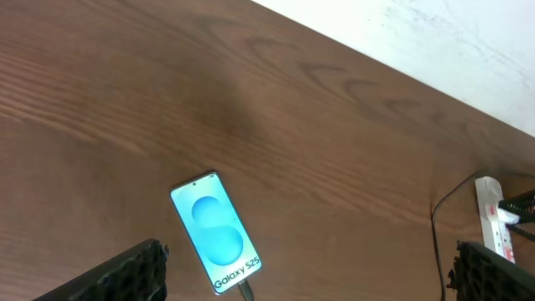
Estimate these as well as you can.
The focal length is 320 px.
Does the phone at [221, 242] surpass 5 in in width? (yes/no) No
